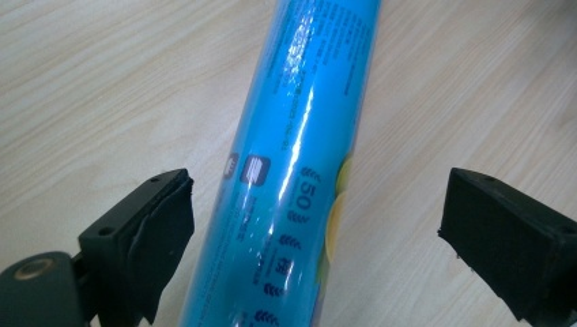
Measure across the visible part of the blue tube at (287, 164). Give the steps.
Real span ≈ 4.9 cm
Opposite edges: (231, 151), (346, 179)
Span in the image = √((346 - 231)² + (179 - 151)²) = 118 px
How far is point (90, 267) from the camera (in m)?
0.061
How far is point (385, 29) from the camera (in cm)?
21.0
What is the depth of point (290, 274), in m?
0.104
